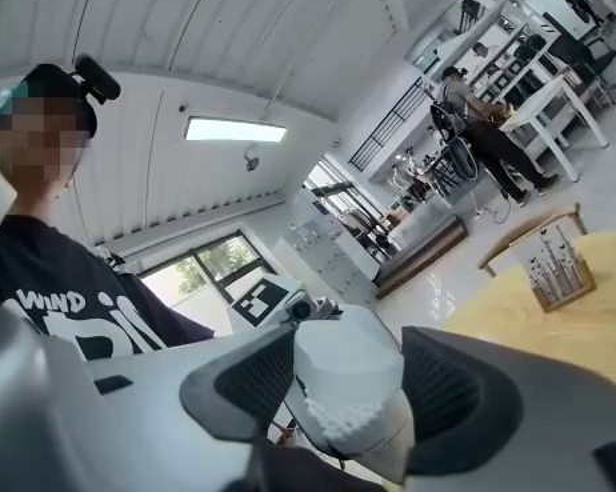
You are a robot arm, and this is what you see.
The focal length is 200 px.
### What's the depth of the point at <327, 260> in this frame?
Close to 327.4 cm.

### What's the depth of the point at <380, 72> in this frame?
Close to 240.7 cm.

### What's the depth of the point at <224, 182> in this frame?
Close to 280.3 cm.

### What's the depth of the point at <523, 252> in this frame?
Close to 22.1 cm.

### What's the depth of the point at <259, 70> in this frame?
Close to 164.4 cm.

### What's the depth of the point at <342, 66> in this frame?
Close to 221.0 cm.

